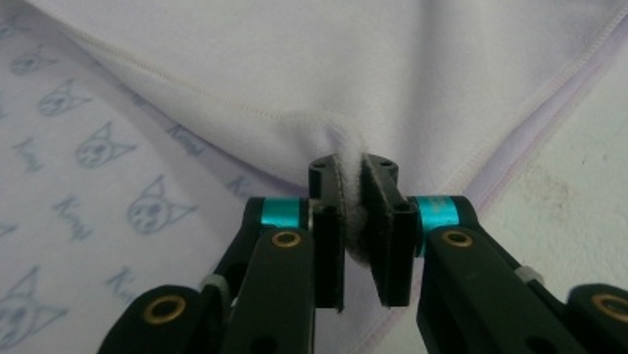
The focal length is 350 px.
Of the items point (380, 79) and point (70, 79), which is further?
point (70, 79)

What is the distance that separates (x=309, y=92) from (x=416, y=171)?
7.3 centimetres

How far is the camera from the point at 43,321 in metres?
0.131

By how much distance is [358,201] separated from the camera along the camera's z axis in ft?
0.318

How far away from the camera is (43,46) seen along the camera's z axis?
232 mm

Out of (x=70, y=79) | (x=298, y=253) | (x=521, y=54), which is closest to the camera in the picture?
(x=298, y=253)

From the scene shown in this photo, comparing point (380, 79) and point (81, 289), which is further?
point (380, 79)

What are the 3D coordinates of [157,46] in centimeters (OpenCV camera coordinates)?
(-9.2, -7.6, 19.9)

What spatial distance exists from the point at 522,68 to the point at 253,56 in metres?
0.148

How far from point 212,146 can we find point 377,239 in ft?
0.388

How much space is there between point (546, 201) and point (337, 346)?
10.8 centimetres

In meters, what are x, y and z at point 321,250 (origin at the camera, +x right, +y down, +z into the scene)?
(0.002, 0.017, 0.079)

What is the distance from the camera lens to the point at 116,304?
13.3 centimetres

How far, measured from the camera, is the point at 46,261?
0.145 m

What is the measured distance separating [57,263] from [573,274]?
0.681 ft

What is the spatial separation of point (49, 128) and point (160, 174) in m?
0.079

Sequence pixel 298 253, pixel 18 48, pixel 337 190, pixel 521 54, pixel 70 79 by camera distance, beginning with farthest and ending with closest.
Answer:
pixel 18 48 → pixel 70 79 → pixel 521 54 → pixel 337 190 → pixel 298 253

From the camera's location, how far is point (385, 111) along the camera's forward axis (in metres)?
0.169

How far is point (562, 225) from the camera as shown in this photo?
0.466 ft

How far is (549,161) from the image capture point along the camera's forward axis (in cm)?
16.0

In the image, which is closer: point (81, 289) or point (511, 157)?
point (81, 289)

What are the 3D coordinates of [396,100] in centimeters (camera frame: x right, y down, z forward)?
(4.1, -3.9, 17.2)

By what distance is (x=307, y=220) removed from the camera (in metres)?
0.080
